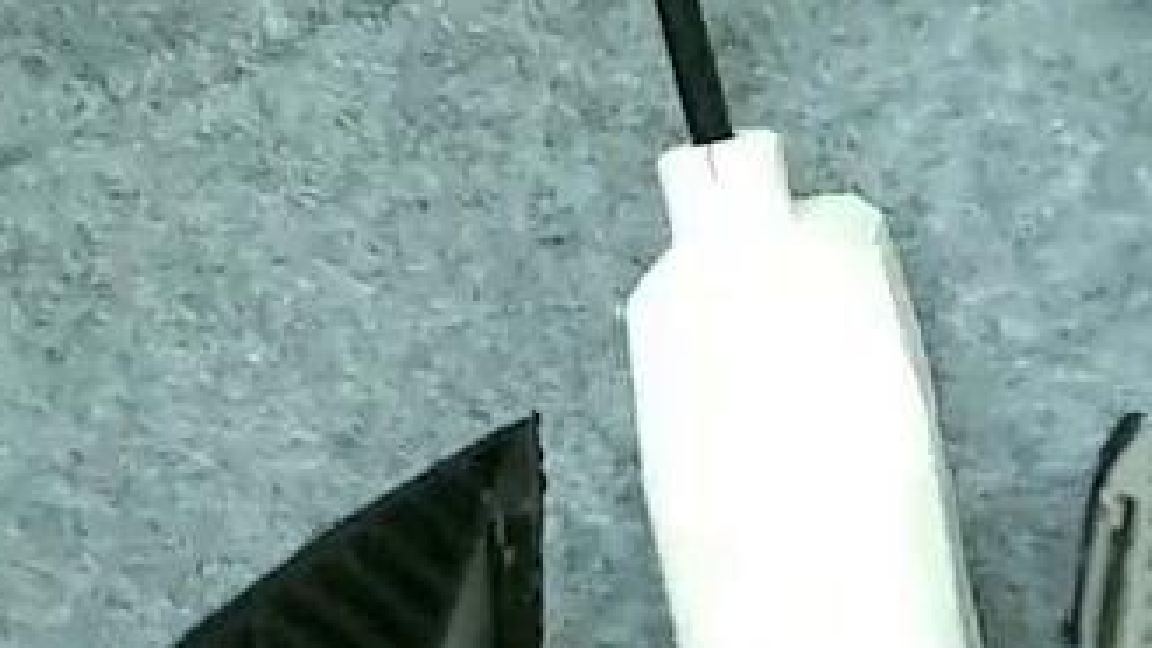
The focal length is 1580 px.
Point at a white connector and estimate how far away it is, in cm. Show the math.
Pixel: (810, 544)
Opposite edges: (657, 545), (950, 488)
Size in the image = √((950 - 657)² + (545 - 488)²) = 298 px
Actual size ≈ 2.3 cm
Depth = focal length × actual size / size in the image = 1580 × 2.3 / 298 = 12.2 cm
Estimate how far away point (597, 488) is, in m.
0.148
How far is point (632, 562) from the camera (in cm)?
14.9
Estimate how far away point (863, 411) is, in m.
0.121
